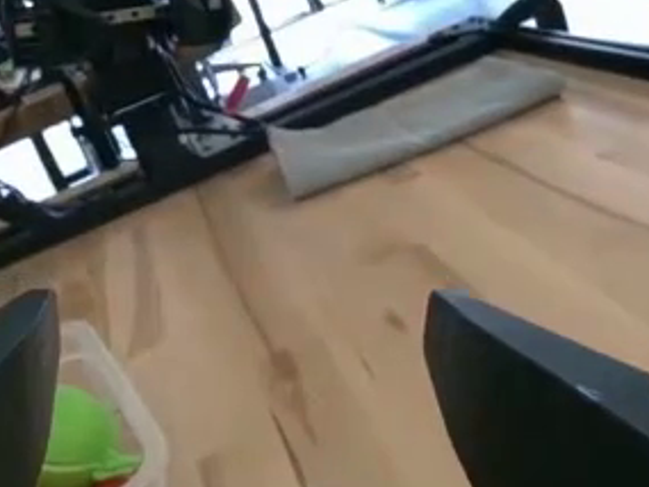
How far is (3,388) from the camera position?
76mm

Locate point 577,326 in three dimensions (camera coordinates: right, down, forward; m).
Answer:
(0.118, 0.039, 0.384)

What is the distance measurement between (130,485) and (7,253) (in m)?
0.485

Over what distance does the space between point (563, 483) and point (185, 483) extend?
31.0 centimetres

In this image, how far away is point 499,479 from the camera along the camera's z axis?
0.313ft

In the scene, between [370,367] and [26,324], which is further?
[370,367]

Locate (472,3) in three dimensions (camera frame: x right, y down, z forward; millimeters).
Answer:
(717, -1194, 3775)

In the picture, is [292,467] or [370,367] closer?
[292,467]

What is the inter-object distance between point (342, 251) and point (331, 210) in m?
0.073

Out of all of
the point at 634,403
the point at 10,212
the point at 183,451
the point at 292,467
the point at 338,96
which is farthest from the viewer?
the point at 338,96

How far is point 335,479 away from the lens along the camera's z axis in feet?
1.122

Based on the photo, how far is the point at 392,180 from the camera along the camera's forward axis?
60.0 centimetres

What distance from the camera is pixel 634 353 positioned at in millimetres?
358

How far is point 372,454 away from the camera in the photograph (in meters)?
0.349

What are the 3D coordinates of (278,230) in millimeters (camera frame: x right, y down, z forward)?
(-38, -10, 585)

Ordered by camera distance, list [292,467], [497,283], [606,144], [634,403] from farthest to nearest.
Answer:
[606,144], [497,283], [292,467], [634,403]

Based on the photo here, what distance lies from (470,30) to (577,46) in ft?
0.487

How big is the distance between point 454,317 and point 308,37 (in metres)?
3.912

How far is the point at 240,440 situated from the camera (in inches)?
15.01

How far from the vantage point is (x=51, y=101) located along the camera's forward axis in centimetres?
154.7

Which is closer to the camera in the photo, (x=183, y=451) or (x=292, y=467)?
(x=292, y=467)

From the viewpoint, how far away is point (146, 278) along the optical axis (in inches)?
23.01

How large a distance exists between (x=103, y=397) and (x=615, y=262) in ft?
0.901
